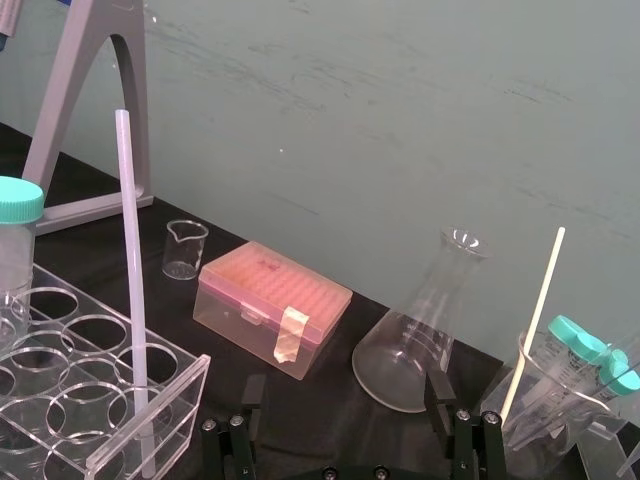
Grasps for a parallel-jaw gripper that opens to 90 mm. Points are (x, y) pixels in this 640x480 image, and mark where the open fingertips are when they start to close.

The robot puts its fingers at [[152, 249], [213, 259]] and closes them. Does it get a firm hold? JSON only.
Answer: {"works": true}

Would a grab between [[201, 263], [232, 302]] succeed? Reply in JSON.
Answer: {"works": false, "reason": "finger_hits_object"}

